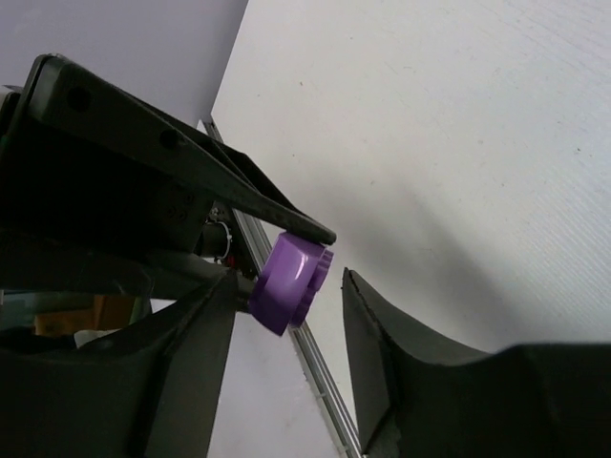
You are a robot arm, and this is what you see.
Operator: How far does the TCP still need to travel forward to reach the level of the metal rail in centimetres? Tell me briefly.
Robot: Around 3.3 cm to go.
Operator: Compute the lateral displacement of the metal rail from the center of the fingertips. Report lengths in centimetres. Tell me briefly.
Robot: Just about 4.3 cm to the right.
